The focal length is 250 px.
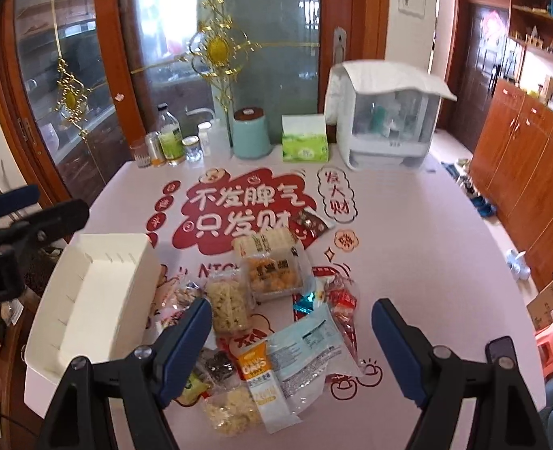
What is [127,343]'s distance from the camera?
11.82 inches

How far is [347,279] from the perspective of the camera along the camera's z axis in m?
0.421

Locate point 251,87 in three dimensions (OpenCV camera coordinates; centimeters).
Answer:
(-8.1, -41.6, 67.0)

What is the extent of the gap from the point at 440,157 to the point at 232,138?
2317mm

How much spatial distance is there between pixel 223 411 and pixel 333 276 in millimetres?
278

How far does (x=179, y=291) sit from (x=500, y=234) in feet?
6.956

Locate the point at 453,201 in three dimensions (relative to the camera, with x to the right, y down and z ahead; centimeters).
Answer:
(48.2, -7.0, 54.9)

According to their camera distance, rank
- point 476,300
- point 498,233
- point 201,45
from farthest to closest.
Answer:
point 498,233, point 201,45, point 476,300

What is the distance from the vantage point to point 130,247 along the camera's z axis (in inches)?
17.13

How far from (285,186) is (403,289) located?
37.1cm

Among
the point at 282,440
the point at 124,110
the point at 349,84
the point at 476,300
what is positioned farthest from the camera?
the point at 124,110

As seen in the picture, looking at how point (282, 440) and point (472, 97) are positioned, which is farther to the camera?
point (472, 97)

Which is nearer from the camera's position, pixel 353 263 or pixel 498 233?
pixel 353 263

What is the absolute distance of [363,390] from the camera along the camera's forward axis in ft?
0.931

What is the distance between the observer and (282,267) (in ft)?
1.295

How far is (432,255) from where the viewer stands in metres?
0.438

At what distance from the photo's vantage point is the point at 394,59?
547 mm

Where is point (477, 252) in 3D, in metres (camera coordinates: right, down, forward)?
(0.455, 0.060, 0.427)

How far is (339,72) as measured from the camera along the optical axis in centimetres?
54.0

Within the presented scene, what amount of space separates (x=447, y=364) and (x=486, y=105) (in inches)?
117.43

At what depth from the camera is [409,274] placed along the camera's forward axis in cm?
41.4

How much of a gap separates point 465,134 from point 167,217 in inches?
124.80

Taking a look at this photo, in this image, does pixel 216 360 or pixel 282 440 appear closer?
pixel 282 440
